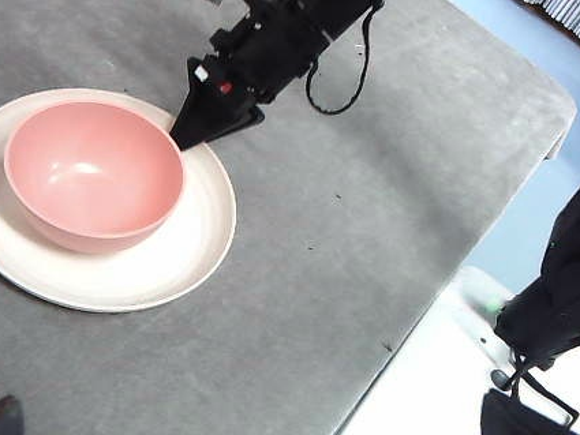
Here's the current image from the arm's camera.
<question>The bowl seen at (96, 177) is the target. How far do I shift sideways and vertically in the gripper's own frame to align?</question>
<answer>Left by 0.124 meters; down by 0.037 meters</answer>
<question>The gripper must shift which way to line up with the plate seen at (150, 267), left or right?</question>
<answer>Left</answer>
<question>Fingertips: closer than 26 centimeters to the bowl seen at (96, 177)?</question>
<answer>No</answer>
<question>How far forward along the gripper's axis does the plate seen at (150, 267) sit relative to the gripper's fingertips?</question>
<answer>~0.320 meters</answer>
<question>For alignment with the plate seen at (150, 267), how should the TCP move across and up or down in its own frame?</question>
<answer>Left by 0.077 meters; down by 0.093 meters</answer>
